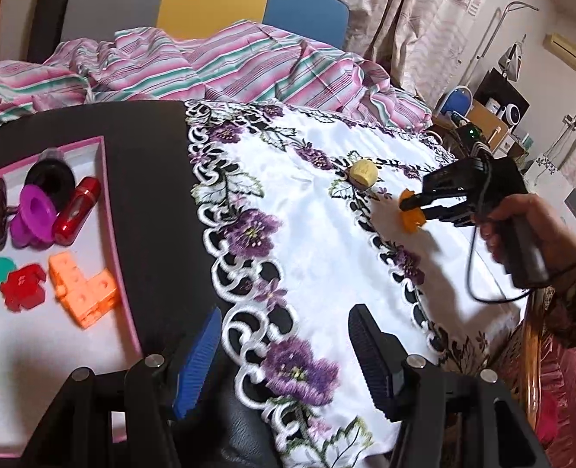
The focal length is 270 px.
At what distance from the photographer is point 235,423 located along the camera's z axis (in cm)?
14.1

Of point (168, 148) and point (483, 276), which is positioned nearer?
point (168, 148)

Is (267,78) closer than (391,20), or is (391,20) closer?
(267,78)

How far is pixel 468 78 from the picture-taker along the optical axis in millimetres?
1539

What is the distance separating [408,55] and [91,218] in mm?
1491

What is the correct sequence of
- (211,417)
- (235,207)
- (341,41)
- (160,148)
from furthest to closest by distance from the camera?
(341,41), (160,148), (235,207), (211,417)

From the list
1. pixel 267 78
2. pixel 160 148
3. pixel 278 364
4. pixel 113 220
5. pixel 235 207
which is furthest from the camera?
pixel 267 78

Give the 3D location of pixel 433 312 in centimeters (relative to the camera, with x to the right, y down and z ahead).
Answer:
(16.1, 8.6, 25.4)

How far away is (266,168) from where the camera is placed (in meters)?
0.330

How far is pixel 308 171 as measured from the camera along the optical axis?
356mm

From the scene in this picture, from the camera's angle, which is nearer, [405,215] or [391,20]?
[405,215]

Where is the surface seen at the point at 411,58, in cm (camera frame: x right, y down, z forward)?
(66.9, -94.4, 108.6)

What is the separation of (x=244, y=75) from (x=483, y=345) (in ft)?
2.513

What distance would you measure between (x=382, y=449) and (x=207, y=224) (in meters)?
0.251

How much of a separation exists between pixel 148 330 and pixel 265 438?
0.112 meters

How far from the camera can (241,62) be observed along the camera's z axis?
619 mm

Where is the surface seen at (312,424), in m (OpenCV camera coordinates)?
(0.017, 0.132, 0.151)

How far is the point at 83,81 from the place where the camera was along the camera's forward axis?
1.143ft

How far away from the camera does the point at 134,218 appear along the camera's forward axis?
0.732 ft

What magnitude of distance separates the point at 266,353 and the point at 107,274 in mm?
130

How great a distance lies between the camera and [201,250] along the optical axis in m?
0.226

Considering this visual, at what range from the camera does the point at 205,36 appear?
706 millimetres

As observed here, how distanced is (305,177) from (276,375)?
245 mm
